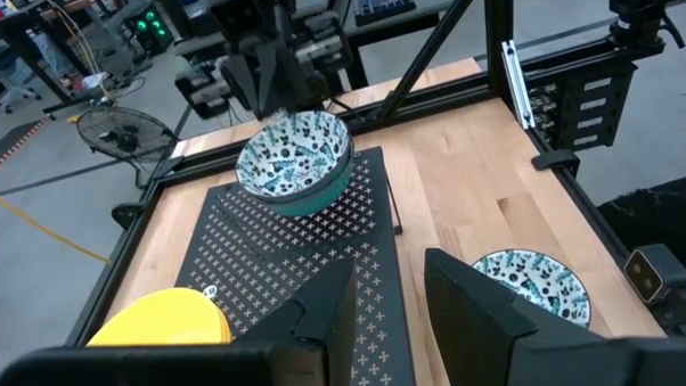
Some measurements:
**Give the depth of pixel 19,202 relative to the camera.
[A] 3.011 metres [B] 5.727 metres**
A

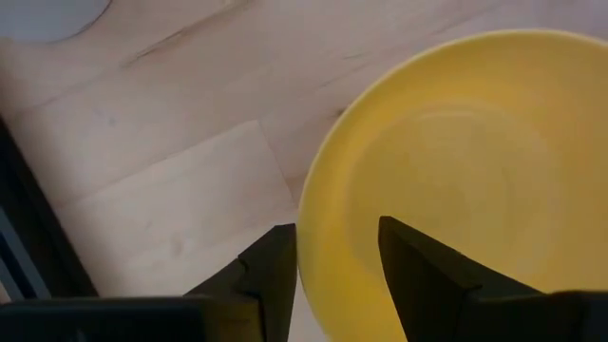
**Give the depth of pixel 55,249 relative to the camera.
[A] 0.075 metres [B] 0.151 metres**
B

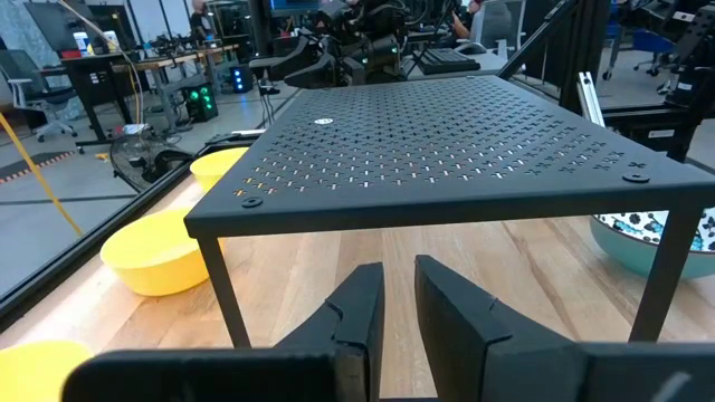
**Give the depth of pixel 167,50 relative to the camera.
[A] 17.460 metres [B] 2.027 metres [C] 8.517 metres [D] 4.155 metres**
D

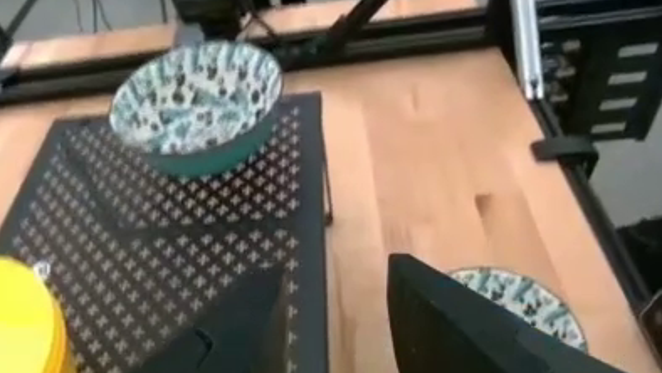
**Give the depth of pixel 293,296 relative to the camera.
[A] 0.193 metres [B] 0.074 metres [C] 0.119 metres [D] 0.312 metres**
D

